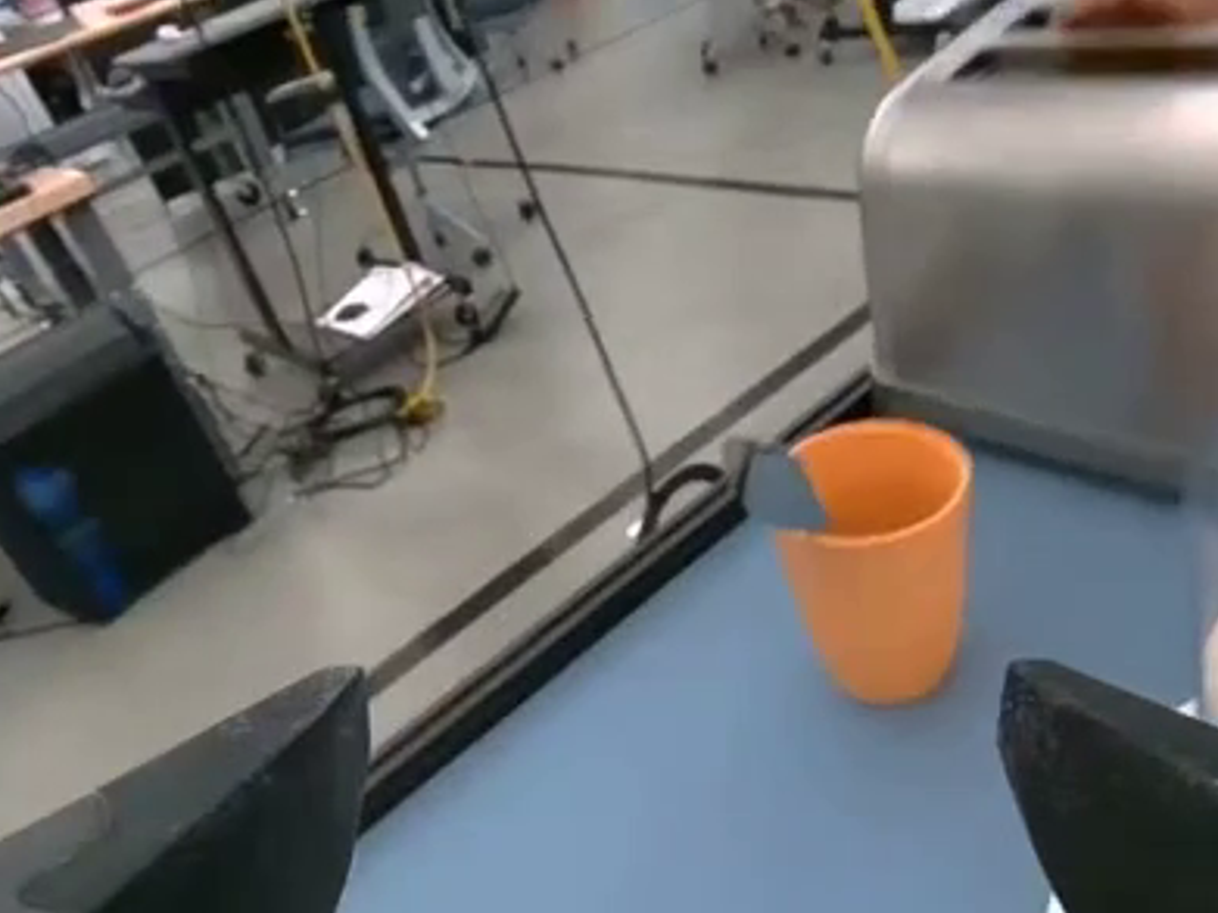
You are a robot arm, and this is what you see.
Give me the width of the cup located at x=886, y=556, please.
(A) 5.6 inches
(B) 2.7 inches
(B) 2.7 inches
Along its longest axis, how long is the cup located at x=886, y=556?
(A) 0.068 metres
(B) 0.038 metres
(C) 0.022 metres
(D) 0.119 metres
(D) 0.119 metres
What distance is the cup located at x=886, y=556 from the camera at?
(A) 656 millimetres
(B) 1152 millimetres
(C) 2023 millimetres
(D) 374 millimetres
(D) 374 millimetres
